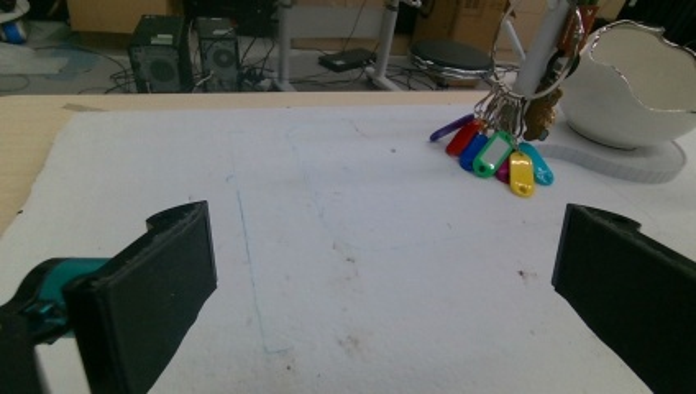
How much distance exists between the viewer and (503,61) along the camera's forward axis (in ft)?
9.185

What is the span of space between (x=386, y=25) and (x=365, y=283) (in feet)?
6.675

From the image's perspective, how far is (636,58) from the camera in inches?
15.24

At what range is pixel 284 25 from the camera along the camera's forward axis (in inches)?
66.36

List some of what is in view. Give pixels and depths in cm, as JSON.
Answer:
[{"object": "white upright post", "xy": [542, 50], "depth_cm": 29.7}]

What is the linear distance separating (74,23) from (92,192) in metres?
2.518

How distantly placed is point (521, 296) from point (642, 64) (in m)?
0.344

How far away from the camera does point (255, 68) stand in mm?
1955

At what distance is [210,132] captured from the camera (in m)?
0.320

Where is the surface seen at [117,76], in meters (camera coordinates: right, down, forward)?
(-1.194, -0.625, 1.828)

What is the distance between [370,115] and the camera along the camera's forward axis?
1.268 ft

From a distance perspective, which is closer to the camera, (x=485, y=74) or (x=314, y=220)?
(x=314, y=220)

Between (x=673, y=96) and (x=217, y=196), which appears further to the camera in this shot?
(x=673, y=96)

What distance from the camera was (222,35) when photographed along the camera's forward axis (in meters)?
1.508

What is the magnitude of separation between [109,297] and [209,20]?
188.6cm

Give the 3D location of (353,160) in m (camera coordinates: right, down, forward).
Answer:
(0.005, -0.033, 0.315)

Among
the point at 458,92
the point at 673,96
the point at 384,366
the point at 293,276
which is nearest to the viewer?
the point at 384,366

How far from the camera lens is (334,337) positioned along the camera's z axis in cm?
18.5
